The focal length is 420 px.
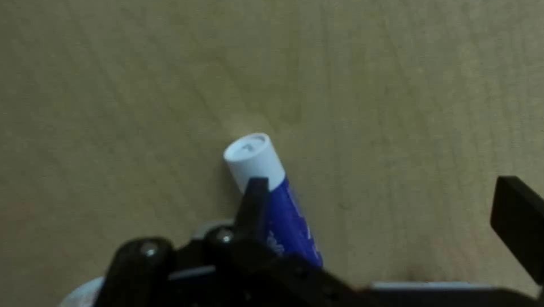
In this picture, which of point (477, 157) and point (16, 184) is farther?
point (477, 157)

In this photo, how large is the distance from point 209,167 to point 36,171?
0.211 ft

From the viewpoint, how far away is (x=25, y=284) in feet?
0.614

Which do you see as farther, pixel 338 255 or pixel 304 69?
pixel 338 255

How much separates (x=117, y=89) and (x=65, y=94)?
18 mm

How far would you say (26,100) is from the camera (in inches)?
6.06

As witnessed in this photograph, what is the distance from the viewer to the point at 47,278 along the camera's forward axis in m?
0.188

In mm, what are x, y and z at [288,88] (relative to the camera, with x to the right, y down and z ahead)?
(7, -26, 164)

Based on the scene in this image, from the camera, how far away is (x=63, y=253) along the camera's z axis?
18.3 cm

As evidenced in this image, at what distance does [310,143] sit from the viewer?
176 mm

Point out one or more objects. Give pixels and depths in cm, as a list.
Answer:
- light brown table [388,53]: 16.2 cm
- white cap [258,165]: 15.9 cm

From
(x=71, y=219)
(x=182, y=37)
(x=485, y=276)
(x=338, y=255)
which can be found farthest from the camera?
(x=485, y=276)

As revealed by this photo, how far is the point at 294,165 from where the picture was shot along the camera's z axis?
180mm

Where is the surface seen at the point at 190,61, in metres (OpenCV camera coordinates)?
(-0.030, -0.034, 0.155)

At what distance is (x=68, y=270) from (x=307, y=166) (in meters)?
0.112

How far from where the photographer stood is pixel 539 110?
0.600 ft

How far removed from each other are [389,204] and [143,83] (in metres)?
0.121

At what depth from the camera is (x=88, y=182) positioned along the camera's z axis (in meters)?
0.171
